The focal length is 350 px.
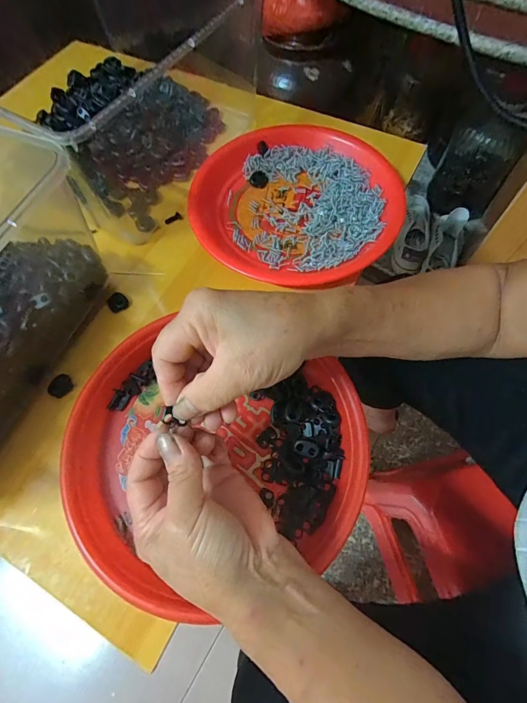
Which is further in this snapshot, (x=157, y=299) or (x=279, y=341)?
(x=157, y=299)

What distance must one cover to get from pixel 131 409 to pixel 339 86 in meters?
1.099

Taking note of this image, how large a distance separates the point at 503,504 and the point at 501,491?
0.015m

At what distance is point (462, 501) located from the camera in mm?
457

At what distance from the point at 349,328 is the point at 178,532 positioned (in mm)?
156

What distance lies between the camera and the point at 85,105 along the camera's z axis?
0.452 metres

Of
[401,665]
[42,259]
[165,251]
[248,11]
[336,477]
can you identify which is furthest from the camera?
[248,11]

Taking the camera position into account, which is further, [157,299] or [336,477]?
[157,299]

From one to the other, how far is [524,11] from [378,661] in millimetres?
696

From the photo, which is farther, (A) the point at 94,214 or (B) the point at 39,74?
(B) the point at 39,74

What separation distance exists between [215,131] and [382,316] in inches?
14.58

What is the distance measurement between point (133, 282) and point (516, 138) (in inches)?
37.13

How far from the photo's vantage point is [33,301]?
0.303 m

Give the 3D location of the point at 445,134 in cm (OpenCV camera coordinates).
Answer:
(59.3, -70.7, 115.1)

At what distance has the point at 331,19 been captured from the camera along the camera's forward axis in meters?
0.757

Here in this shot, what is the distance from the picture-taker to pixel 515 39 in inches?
18.81

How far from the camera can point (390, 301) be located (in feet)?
0.804

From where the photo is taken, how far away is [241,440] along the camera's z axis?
302 millimetres

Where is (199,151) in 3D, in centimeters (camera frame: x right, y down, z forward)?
(-8.2, -25.6, 45.3)

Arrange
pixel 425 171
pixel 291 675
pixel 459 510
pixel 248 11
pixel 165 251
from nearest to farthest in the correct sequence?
pixel 291 675 → pixel 165 251 → pixel 459 510 → pixel 248 11 → pixel 425 171

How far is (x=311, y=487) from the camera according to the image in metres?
0.283

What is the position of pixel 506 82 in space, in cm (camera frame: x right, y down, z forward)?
(48.8, -54.0, 71.0)

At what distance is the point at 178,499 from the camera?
19.7cm
